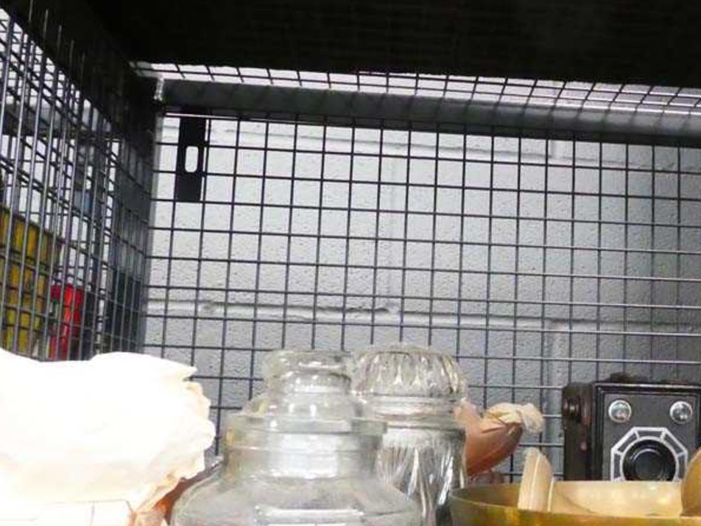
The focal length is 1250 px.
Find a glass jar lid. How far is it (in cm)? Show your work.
Position in the image: (303, 401)
Edge pixels: (231, 416), (354, 395)
Span in the image = sqrt((354 - 231)^2 + (416 - 395)^2) = 125 px
Real span ≈ 7.2 cm
Depth = focal length * real span / span in the image = 1250 * 7.2 / 125 = 72.0 cm
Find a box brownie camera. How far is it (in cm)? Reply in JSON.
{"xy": [630, 429], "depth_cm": 101.7}
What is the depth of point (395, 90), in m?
1.21
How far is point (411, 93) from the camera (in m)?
1.22
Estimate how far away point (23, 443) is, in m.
0.64
